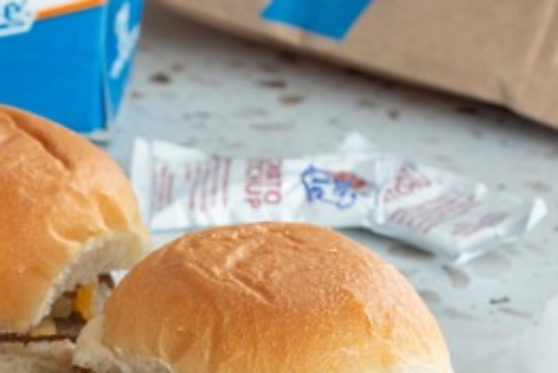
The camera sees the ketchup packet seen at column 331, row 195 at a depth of 586 millimetres.
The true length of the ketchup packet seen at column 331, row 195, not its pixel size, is 90 millimetres.
